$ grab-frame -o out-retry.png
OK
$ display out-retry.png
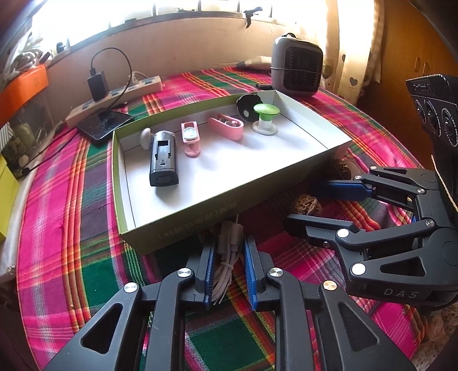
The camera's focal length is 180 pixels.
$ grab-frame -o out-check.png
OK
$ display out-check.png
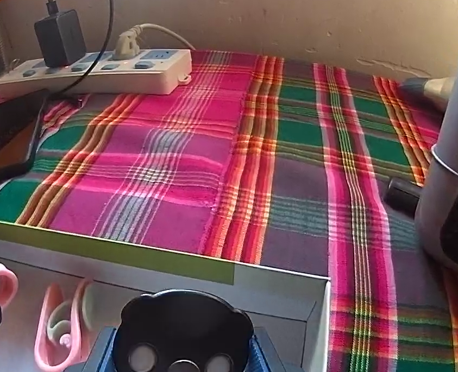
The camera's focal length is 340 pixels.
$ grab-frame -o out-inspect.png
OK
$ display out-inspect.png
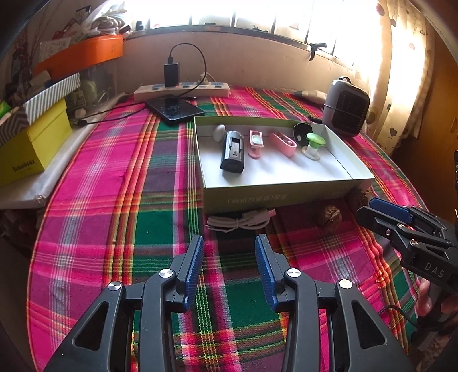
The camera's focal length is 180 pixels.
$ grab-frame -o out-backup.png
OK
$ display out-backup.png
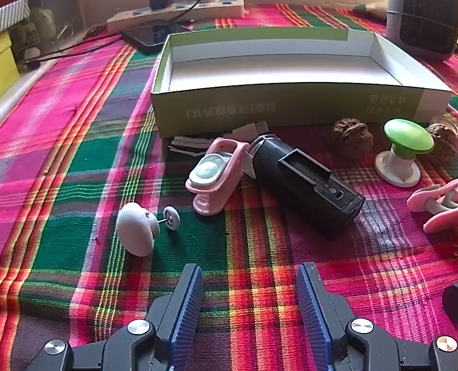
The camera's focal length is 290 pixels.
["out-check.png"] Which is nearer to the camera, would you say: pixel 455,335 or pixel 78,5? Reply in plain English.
Of pixel 78,5 and pixel 455,335, the one nearer the lens is pixel 455,335.
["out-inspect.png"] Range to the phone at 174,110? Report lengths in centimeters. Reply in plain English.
The distance from the camera to the phone at 174,110 is 30.5 cm.
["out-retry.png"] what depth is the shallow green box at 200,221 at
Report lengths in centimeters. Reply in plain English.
The distance from the camera to the shallow green box at 200,221 is 12.0 cm.
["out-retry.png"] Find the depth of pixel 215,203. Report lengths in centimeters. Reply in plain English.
Pixel 215,203 sits 11.2 cm from the camera.
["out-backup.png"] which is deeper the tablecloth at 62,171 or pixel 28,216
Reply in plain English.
As for the tablecloth at 62,171 and pixel 28,216, the farther away is the tablecloth at 62,171.
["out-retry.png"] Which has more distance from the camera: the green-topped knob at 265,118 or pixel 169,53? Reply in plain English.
Looking at pixel 169,53 and the green-topped knob at 265,118, the one further back is pixel 169,53.
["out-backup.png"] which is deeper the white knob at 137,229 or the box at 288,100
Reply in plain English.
Depth comparison of the white knob at 137,229 and the box at 288,100: the farther is the box.
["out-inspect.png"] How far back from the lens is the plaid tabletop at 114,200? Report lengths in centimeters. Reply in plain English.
Judging by eye, the plaid tabletop at 114,200 is 16.6 cm from the camera.
